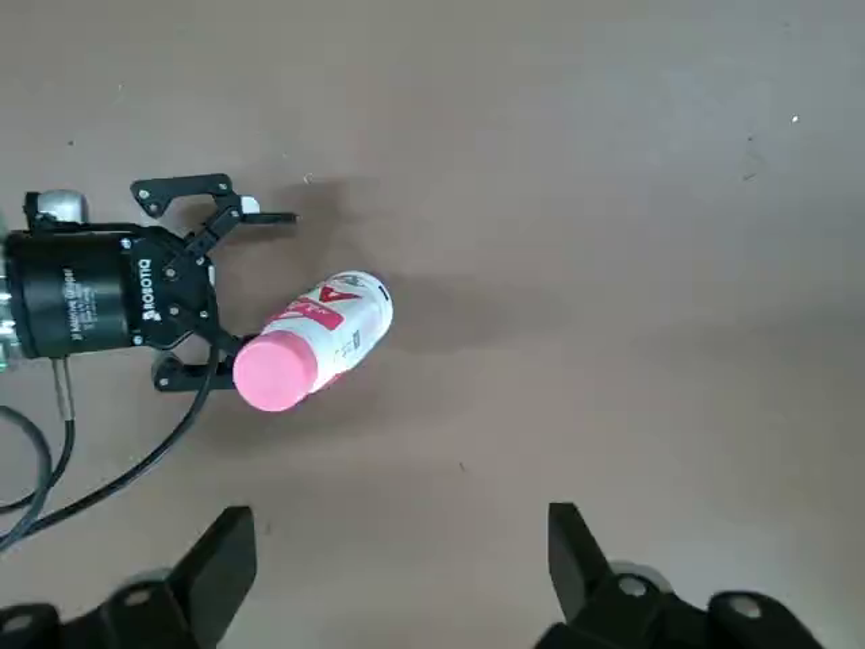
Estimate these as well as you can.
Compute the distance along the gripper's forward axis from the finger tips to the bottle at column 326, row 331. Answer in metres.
Roughly 0.141 m.
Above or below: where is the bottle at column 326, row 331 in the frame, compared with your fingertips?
Above.
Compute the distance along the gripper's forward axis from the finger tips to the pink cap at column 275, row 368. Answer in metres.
Roughly 0.104 m.
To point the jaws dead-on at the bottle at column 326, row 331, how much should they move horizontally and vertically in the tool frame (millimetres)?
52 mm to the left and 36 mm up.
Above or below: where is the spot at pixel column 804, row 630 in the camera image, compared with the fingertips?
Below.
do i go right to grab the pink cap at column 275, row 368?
No.
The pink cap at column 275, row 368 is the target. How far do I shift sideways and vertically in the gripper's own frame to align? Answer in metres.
0.070 m to the left and 0.022 m up.
